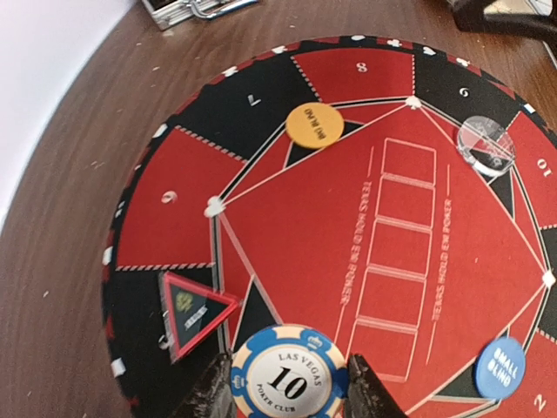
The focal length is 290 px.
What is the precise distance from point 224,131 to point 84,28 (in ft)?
1.207

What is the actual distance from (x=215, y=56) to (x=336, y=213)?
0.232 metres

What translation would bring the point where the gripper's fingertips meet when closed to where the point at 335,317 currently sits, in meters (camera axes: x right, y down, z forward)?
(0.032, 0.014, 0.096)

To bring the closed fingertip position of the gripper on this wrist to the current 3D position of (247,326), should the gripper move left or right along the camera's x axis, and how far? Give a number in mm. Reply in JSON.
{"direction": "left", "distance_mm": 28}

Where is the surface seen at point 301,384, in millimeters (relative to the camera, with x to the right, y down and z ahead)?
(5, 54, 85)

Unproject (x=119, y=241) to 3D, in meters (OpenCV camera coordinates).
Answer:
(-0.143, 0.020, 0.223)

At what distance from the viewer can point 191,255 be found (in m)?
0.214

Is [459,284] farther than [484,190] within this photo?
No

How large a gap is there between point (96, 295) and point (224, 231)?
0.430 ft

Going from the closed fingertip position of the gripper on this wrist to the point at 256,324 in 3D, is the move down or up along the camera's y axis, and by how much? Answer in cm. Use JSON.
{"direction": "down", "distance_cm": 2.0}

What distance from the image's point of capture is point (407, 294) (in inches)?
7.45

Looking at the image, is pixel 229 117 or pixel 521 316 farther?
pixel 229 117

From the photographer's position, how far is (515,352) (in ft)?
0.523

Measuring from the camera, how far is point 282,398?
8.4cm

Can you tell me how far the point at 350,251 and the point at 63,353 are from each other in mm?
268

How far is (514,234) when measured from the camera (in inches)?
7.62

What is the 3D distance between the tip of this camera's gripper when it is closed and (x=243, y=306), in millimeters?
109

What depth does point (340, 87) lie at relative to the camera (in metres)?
0.257

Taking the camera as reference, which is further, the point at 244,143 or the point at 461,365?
the point at 244,143

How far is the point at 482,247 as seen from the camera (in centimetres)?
19.4

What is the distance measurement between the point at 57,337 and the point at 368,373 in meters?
0.275

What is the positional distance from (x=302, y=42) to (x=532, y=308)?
1.124 feet

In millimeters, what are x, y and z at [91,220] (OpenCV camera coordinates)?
(-185, 3, 236)

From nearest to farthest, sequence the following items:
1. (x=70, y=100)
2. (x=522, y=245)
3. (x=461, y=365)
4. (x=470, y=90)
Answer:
1. (x=461, y=365)
2. (x=522, y=245)
3. (x=470, y=90)
4. (x=70, y=100)

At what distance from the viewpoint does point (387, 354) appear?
0.579 ft

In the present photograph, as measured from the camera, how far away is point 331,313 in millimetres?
190

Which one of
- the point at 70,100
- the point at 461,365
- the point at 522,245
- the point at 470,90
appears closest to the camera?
the point at 461,365
